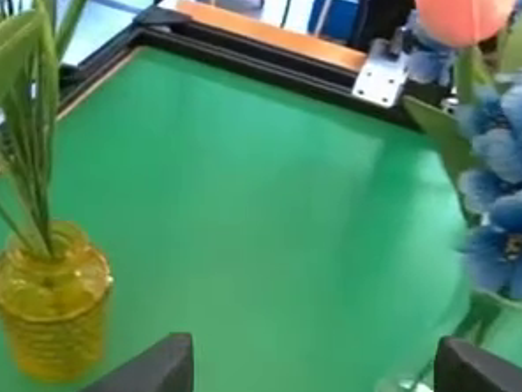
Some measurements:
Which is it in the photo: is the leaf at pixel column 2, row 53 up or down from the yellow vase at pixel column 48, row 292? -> up
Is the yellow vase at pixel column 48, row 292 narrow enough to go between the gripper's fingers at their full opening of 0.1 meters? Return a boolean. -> true
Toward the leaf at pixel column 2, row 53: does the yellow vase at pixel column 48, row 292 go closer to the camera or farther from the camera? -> closer
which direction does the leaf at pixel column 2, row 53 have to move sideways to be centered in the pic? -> right
